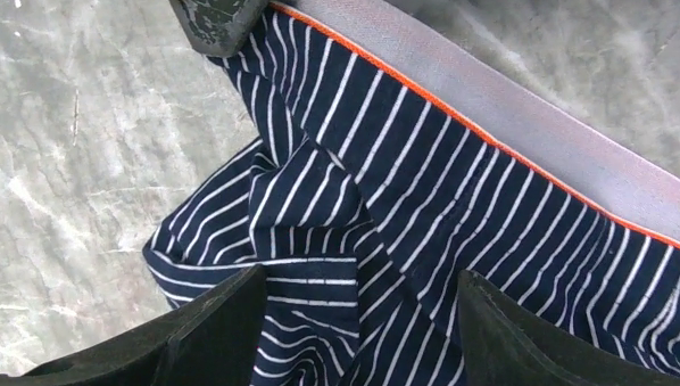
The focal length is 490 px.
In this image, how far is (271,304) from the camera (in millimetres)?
151

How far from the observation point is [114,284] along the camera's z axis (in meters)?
0.199

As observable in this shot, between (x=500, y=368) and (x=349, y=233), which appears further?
(x=349, y=233)

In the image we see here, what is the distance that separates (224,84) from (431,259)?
0.309 feet

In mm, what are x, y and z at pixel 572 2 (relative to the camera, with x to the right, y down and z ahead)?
(70, -57, 146)

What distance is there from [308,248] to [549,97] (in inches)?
3.46

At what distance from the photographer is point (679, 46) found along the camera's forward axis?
139mm

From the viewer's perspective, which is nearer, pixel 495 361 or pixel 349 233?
pixel 495 361

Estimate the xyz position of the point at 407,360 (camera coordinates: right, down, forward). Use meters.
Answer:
(0.022, 0.054, 0.154)

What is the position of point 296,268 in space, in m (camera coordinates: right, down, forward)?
(-0.013, 0.023, 0.148)

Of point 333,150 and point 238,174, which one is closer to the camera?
point 333,150

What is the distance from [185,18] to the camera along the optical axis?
13.3cm

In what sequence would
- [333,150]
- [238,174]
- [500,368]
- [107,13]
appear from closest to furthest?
[500,368], [333,150], [238,174], [107,13]

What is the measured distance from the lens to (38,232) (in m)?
0.206

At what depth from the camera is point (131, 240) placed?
0.195m

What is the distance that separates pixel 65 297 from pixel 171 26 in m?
0.116

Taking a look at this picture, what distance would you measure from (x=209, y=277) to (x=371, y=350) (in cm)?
5.7

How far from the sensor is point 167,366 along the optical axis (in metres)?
0.080

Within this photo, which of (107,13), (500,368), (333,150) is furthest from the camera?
(107,13)

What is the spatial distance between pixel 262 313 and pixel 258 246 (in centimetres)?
2.3

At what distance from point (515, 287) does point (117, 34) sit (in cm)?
16.3

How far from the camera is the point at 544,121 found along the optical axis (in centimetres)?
13.9

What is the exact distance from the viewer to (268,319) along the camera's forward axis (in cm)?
15.2
